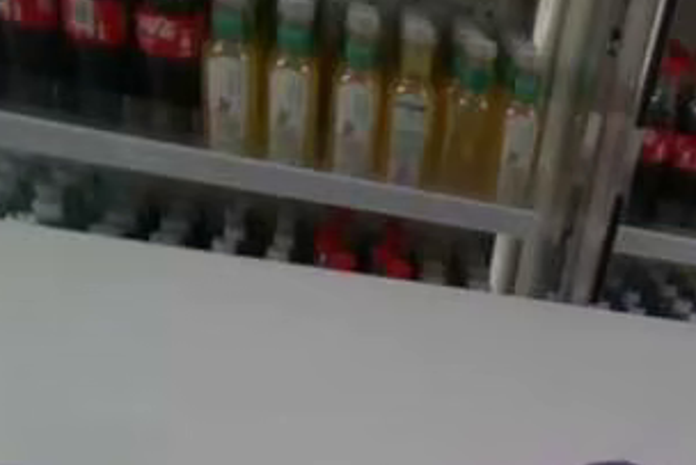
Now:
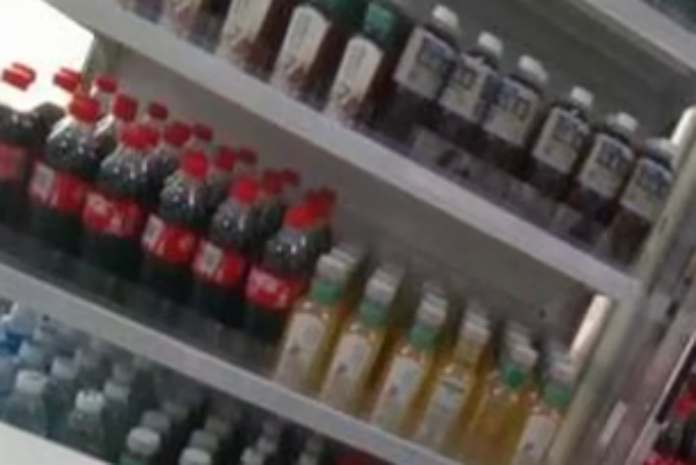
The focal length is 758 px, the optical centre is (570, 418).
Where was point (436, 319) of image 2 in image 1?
[369, 27]
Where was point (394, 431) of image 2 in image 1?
[365, 175]
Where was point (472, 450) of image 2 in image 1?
[453, 176]
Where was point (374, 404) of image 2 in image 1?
[332, 149]
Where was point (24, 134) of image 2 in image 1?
out of view
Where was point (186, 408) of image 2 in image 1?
[133, 215]
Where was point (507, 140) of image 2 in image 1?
out of view
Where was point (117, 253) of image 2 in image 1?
out of view
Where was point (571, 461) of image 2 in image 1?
[563, 159]
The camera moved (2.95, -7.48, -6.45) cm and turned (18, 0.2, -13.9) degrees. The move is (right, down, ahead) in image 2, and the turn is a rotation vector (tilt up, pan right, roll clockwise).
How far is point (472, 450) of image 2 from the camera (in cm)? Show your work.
In image 1: (453, 176)
Lens distortion: small
With the camera's turn undone = (453, 176) rotated by (-18, -0.2, 13.9) degrees = (487, 400)
Shift in y = 400 - 450 = -50 px
Pixels from centre = 400 - 418 = -18 px
Depth = (focal length × move down - pixels from centre × move ahead) / shift = (758 × (-7.48) - (-18) × (-6.45)) / (-50) = (-5669.84 - 116.1) / (-50) = -5785.94 / (-50) = 115.7 cm
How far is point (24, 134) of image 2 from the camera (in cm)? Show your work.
In image 1: out of view, so can't triangulate
Estimated depth ≈ 94.0 cm
